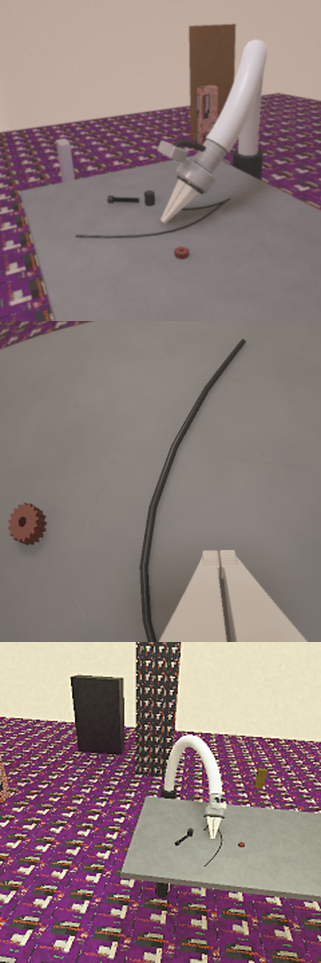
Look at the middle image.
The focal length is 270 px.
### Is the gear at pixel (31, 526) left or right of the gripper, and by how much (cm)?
Left: 11.1 cm.

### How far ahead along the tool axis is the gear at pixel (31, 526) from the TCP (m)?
0.009 m.

